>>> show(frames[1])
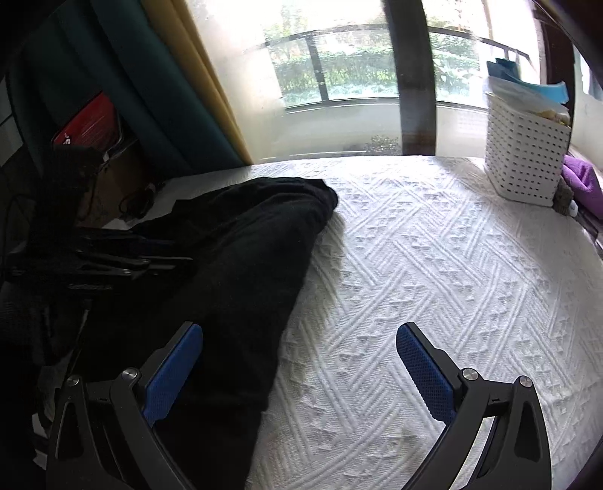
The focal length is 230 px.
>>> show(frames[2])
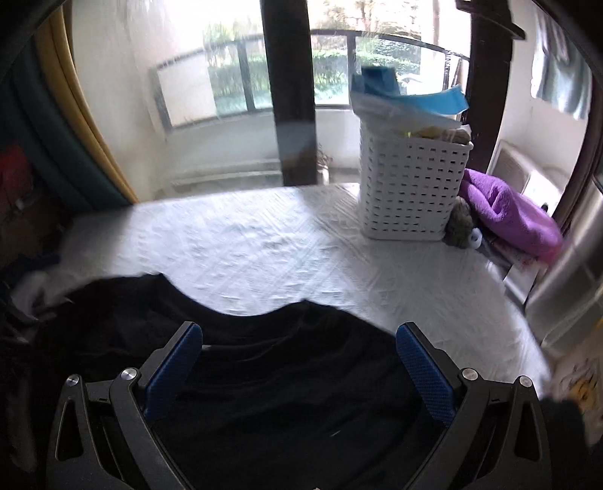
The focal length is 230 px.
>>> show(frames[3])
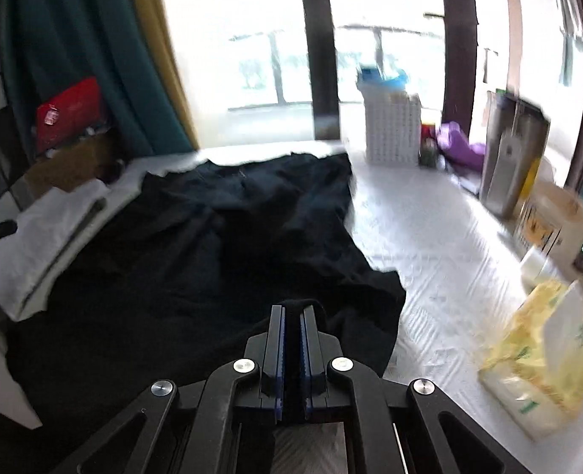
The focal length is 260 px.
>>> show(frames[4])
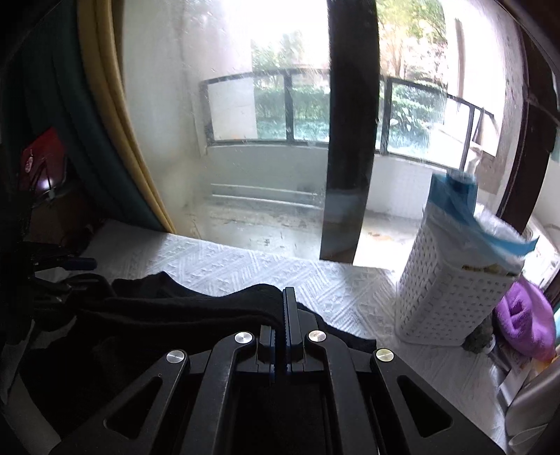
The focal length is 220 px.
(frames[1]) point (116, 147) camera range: 0.31 metres
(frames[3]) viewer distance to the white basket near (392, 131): 0.38 metres
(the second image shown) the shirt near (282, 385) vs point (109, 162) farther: point (109, 162)
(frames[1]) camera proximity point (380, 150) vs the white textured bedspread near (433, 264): the white textured bedspread near (433, 264)
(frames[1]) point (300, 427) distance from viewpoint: 0.12 metres
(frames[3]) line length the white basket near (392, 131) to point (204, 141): 0.44 metres
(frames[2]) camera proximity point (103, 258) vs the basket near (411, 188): the basket near (411, 188)
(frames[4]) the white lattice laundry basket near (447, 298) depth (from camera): 0.13 metres
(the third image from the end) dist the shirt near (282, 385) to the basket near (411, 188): 0.19 metres
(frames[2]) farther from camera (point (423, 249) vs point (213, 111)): point (213, 111)
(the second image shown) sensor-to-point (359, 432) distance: 0.11 metres
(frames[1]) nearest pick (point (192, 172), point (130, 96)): point (130, 96)
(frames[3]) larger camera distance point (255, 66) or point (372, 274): point (255, 66)
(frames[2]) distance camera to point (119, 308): 0.20 metres
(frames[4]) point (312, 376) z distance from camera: 0.07 metres
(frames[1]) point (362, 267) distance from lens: 0.20 metres
